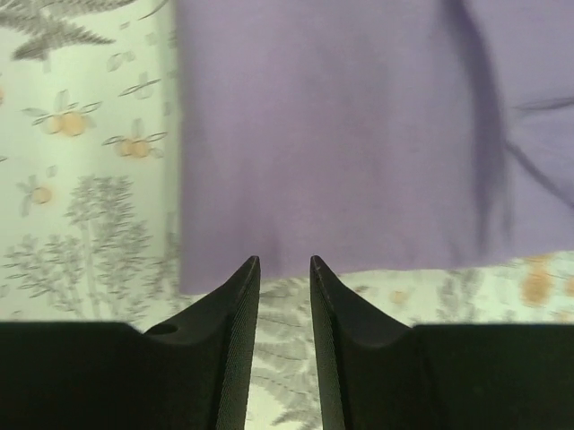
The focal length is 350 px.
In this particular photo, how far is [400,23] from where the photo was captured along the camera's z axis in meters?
0.227

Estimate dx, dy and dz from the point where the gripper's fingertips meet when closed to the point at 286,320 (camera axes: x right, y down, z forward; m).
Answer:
(0.001, 0.048, 0.084)

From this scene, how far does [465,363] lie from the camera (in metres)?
0.031

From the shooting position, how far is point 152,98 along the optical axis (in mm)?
198

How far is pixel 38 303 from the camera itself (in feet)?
0.646

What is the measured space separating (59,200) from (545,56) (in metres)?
0.340

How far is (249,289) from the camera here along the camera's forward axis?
0.111 meters

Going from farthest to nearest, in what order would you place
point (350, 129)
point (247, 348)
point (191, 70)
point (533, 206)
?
point (533, 206), point (350, 129), point (191, 70), point (247, 348)

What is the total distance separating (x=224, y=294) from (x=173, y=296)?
4.97 inches

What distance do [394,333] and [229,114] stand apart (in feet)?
0.560

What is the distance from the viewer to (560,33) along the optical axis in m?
0.256

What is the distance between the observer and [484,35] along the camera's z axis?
242 millimetres

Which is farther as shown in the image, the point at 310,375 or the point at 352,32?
the point at 310,375

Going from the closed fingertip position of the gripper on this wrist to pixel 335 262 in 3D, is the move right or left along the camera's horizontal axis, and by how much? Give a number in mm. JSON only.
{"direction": "right", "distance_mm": 34}

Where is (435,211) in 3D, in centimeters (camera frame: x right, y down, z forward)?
(10.5, -0.5, 24.9)

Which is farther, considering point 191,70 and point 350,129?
point 350,129

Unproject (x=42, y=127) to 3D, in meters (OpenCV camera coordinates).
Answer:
(-0.131, -0.049, 0.187)

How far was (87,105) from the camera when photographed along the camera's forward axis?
0.191 m

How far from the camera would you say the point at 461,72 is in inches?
9.49

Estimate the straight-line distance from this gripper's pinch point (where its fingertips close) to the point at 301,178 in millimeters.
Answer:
87

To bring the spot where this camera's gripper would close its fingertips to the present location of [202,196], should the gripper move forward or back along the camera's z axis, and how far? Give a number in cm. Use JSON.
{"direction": "forward", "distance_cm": 6.2}

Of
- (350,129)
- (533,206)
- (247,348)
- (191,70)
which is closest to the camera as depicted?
(247,348)

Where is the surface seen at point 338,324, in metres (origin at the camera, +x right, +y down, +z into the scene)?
(0.011, 0.024, 0.079)

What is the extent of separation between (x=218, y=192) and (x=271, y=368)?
122 millimetres

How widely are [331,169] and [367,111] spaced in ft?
0.147

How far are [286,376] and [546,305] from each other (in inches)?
8.68

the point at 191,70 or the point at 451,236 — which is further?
the point at 451,236
